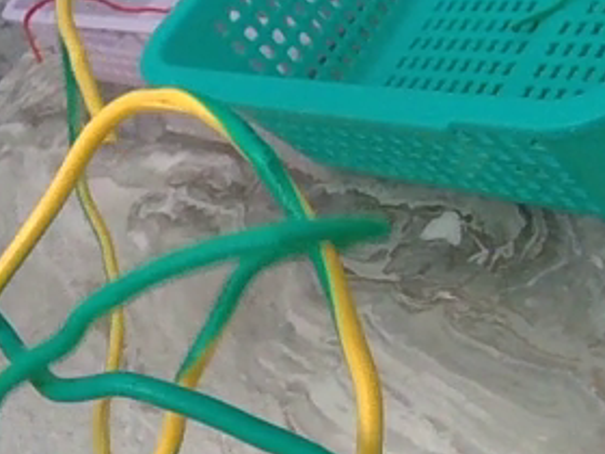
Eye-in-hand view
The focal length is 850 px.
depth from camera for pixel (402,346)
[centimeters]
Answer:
36.0
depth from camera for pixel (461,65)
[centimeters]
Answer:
44.4
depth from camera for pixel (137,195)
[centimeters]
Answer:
53.9
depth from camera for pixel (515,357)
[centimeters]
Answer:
32.6
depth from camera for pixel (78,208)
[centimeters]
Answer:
56.5
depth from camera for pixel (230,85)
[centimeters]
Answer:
35.1
